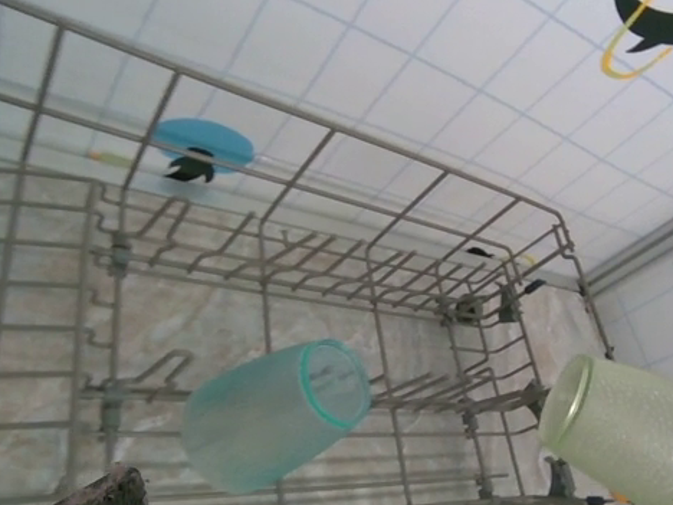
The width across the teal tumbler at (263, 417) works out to seven centimetres.
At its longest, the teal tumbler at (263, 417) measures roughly twelve centimetres.
